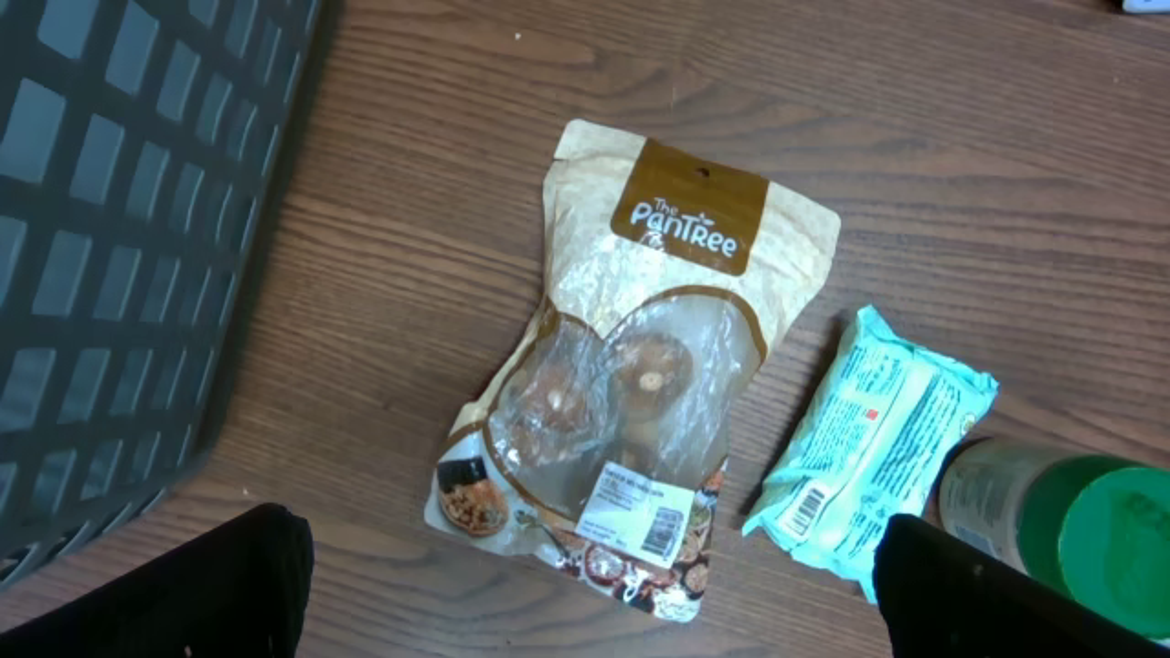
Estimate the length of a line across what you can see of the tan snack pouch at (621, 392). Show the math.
Real size ≈ 21.8 cm
Opposite edges: (555, 567), (710, 162)
Size in pixels = √((710 - 555)² + (567 - 162)²) = 434 px
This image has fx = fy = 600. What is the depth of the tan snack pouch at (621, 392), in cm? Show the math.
Depth = focal length × real size / size in pixels = 600 × 21.8 / 434 = 30.1 cm
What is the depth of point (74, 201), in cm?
17.2
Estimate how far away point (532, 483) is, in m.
0.284
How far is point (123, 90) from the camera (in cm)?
17.9
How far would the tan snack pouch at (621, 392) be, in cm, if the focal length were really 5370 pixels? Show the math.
Depth = focal length × real size / size in pixels = 5370 × 21.8 / 434 = 269.7 cm
